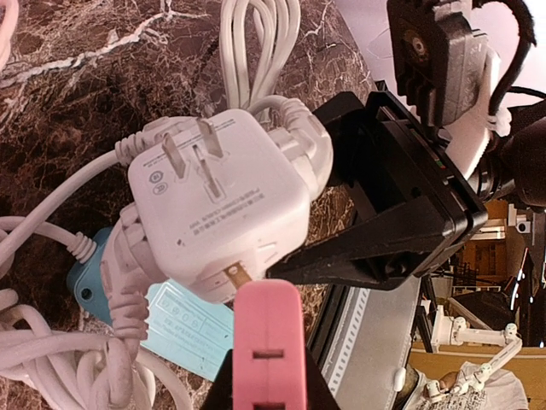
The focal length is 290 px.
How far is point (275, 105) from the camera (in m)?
0.131
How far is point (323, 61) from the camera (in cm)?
38.2
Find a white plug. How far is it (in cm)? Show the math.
Pixel: (223, 200)
Edges: (151, 249), (275, 146)
Apparent span = √((275 − 151)² + (249 − 146)²) = 161 px
Real span ≈ 5.6 cm
Depth = focal length × real span / apparent span = 290 × 5.6 / 161 = 10.1 cm
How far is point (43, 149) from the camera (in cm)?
12.9
